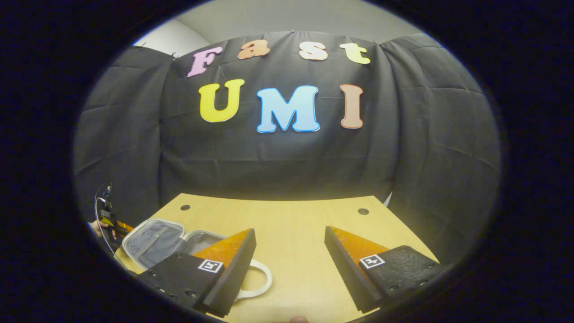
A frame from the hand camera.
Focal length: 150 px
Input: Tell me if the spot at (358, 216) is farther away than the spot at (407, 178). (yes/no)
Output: no
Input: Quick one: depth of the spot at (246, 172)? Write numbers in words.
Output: eight hundred five millimetres
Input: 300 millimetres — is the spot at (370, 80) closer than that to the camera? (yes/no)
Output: no
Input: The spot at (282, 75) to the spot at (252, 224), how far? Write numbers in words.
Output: eight hundred eighty-two millimetres
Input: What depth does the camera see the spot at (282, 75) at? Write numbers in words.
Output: six hundred eighty-four millimetres
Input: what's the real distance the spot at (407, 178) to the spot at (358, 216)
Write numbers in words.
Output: four hundred thirty-eight millimetres
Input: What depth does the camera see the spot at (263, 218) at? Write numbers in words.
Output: five hundred thirty-eight millimetres
